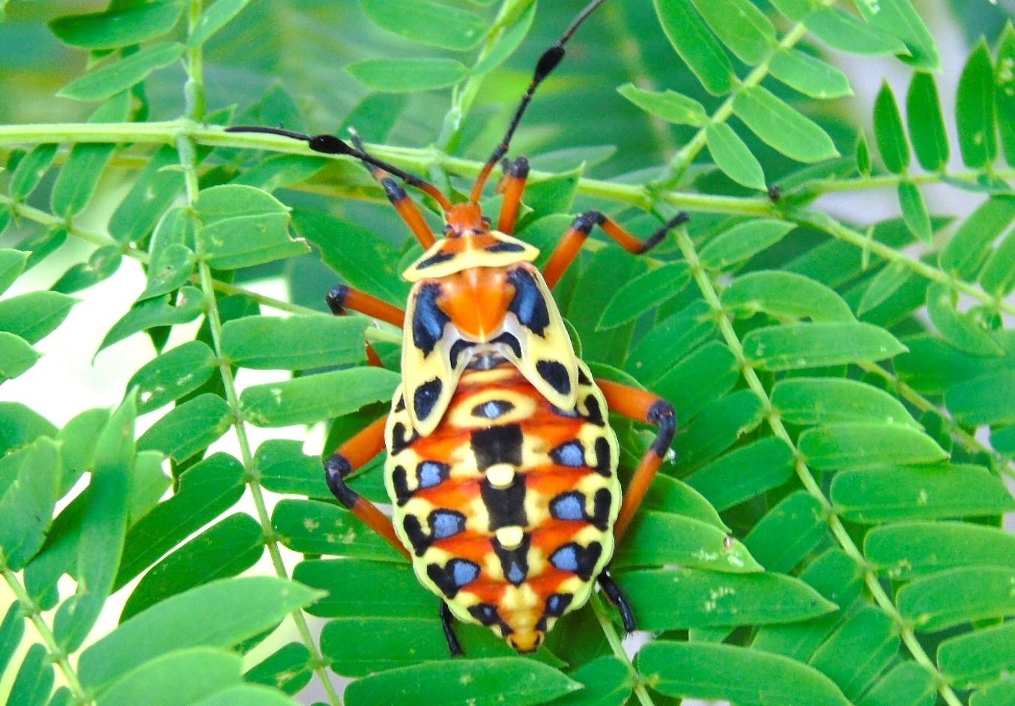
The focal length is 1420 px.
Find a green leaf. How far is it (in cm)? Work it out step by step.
Pixel: (102, 528)
Edge pixels: (73, 649), (130, 396)
Apparent size = √((130 - 73)² + (649 - 396)²) = 259 px
Real size ≈ 1.4 cm
Distance = focal length · real size / apparent size = 1420 · 1.4 / 259 = 7.7 cm
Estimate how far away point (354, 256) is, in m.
0.099
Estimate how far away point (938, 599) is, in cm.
8.6
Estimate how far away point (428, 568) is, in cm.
8.7
